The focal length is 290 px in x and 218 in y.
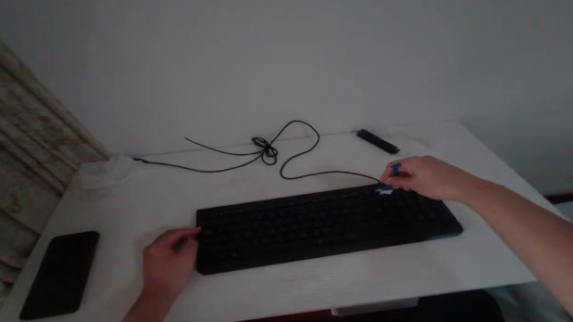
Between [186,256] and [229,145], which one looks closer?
[186,256]

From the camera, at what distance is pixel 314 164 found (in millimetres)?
599

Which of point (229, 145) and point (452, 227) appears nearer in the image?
point (452, 227)

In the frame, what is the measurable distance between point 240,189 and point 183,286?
0.23 meters

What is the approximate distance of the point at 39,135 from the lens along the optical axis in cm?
50.6

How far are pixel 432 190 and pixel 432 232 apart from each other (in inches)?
4.78

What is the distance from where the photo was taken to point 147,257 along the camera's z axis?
0.39 meters

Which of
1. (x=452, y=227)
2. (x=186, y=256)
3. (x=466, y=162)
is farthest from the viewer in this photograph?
(x=466, y=162)

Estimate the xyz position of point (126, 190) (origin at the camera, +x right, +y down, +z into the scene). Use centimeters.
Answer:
(-31.1, 7.7, 55.2)

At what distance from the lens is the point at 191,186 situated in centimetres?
55.8

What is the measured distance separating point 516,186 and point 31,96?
85.9cm

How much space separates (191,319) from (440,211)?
426mm

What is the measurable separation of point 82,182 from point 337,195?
508 mm

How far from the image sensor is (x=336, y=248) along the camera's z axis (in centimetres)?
43.9

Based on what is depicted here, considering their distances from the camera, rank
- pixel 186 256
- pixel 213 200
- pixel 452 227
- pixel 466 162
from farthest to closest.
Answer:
pixel 466 162
pixel 213 200
pixel 452 227
pixel 186 256

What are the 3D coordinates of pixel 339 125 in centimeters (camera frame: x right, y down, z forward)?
(11.9, -10.6, 66.4)

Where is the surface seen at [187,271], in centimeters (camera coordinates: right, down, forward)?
(-13.5, 20.1, 38.3)

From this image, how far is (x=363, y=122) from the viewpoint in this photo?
0.67 metres

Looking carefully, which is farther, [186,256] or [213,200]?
[213,200]

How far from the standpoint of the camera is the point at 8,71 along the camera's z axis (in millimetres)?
421

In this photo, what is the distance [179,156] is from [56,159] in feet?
0.74

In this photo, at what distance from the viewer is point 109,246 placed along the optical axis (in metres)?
0.47

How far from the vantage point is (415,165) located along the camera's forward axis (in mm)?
404
